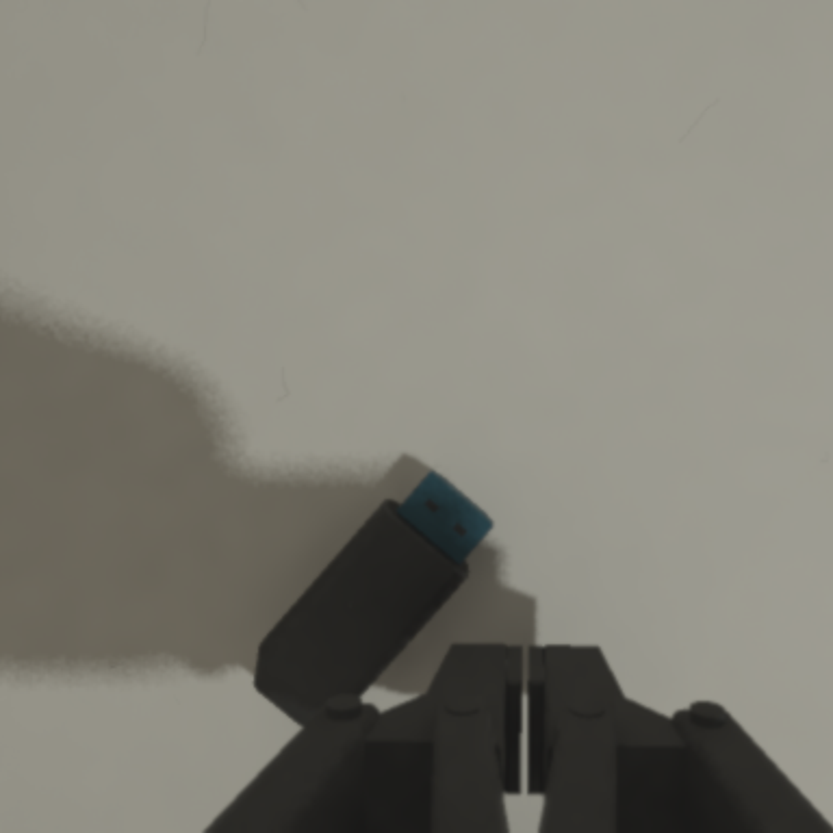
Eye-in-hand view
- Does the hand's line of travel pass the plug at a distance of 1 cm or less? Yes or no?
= No.
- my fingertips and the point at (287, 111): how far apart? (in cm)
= 10.4
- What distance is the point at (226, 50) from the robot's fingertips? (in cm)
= 11.6
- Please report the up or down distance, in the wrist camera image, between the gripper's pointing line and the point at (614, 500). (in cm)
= 3.0 up
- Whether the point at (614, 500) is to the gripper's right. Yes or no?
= Yes.
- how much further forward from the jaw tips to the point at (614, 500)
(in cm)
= 1.3
